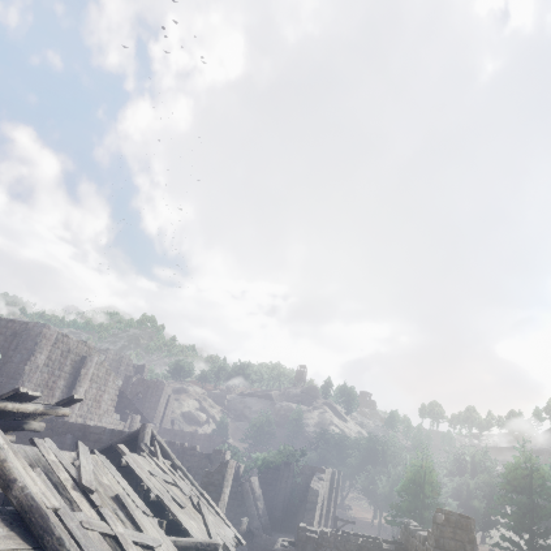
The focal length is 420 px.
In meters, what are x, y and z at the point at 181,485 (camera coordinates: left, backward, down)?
(3.22, -15.07, 7.58)

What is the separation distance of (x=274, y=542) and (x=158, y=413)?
130 feet

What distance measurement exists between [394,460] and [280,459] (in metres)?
31.1

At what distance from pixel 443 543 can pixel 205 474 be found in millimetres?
14489

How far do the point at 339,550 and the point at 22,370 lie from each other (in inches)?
907

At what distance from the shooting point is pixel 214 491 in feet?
76.3

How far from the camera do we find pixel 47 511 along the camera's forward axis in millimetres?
8246

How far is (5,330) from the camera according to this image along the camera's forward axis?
31728 mm

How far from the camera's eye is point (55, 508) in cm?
844

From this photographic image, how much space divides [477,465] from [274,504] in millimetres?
32898

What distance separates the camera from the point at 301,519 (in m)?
31.2

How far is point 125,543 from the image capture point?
9260 millimetres

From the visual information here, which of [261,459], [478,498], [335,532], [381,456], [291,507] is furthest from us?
[381,456]

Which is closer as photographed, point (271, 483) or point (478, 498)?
point (271, 483)

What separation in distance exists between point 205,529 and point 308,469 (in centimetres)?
2957

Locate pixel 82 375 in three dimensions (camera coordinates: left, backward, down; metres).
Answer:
(14.84, -34.52, 8.15)

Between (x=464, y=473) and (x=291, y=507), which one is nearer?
(x=291, y=507)

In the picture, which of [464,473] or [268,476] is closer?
[268,476]

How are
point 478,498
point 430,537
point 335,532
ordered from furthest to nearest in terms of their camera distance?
point 478,498
point 335,532
point 430,537

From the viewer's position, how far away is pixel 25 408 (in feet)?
39.7

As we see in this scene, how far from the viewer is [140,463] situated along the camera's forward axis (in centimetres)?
1412

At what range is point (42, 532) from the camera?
313 inches

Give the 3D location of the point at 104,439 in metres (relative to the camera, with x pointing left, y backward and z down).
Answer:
(10.15, -26.40, 10.18)
